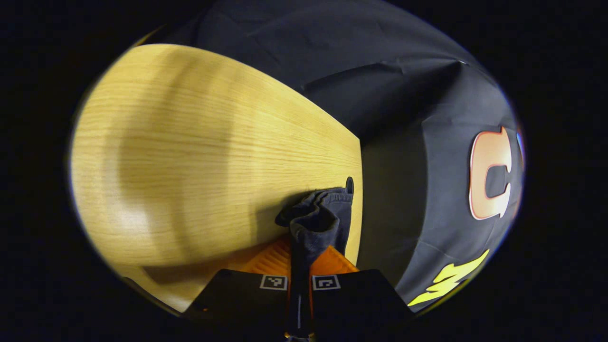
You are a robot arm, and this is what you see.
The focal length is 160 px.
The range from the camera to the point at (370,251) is 14 inches.
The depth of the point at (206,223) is 3 inches.
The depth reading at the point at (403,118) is 12 inches.
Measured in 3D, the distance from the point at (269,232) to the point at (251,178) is 2 inches.
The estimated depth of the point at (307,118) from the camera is 7 inches.
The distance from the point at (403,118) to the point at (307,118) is 12 inches.
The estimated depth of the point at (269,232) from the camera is 5 inches.
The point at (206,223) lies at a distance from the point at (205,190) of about 1 inch.
